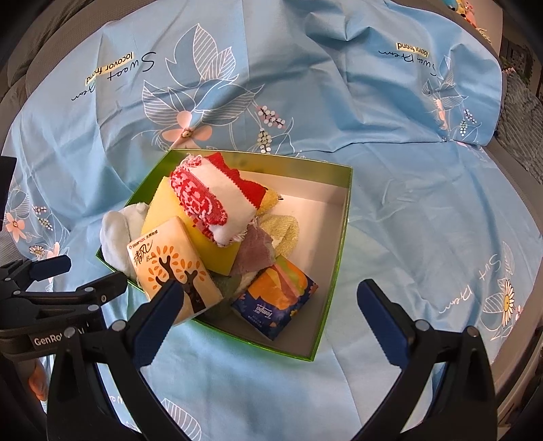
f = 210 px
1. The yellow sponge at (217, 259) remains still. In the picture, must the green box at (315, 189) travel down or up to get to it?
Down
2. Is the cloth at (221, 201) too broad to fit between fingers with a 0.91 inches opening? (Y/N)
Y
3. Using the wrist camera's axes, express the position of the green box at (315, 189) relative to the cloth at (221, 201) as left/right, up/down and forward/back distances. [inches] No need to be exact.
Right by 4 inches, then up by 1 inch, then forward by 5 inches
4. Looking at the picture, would you say the yellow sponge is left or right of the green box at (315, 189)?
Left
5. Which is it for the yellow sponge to reach the green box at (315, 189): farther from the camera, or closer to it?
Farther
